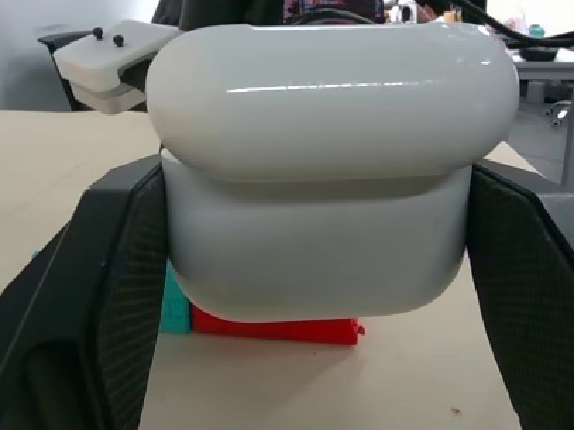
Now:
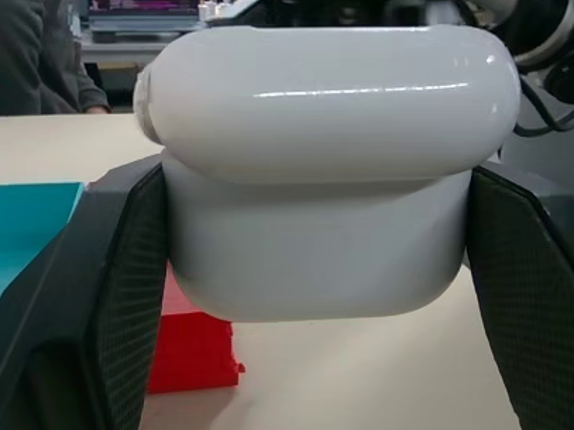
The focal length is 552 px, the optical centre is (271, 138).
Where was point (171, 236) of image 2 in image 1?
on the gripper
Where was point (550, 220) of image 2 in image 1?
on the gripper
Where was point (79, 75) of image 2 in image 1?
hidden
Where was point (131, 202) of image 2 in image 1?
on the gripper
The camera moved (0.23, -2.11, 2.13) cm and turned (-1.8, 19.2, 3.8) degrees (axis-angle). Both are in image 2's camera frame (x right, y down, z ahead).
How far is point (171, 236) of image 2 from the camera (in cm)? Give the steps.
Same point in image 1: it moves with the camera, so can't triangulate
Depth by eye: about 9.1 cm
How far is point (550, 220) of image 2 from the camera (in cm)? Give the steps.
Same point in image 1: it moves with the camera, so can't triangulate
Depth by eye: about 7.1 cm
